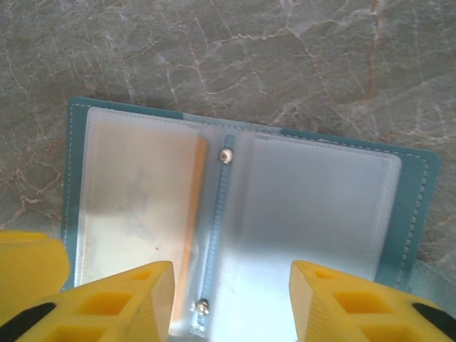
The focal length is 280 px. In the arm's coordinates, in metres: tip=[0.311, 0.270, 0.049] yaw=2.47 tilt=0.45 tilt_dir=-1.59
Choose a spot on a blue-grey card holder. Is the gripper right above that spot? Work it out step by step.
Blue-grey card holder: pixel (287, 195)
Going straight down, the gripper lands at: (247, 248)
Offset right in the picture ~ 0.015 m
Offset up in the picture ~ 0.022 m
Picture right, in the arm's axes = (cos(yaw), sin(yaw)) = (cos(2.47), sin(2.47)) = (-0.783, 0.622)
Picture up, in the arm's axes = (-sin(yaw), cos(yaw)) = (-0.622, -0.783)
Move = offset right * picture right + offset up * picture up = 0.015 * (-0.783, 0.622) + 0.022 * (-0.622, -0.783) = (-0.025, -0.008) m
Goal = tip + move = (0.311, 0.270) + (-0.025, -0.008) = (0.286, 0.262) m
Distance to move = sqrt((-0.025)**2 + (-0.008)**2) = 0.026 m
Lined up (within 0.02 m)? 0.026 >= 0.02, so no
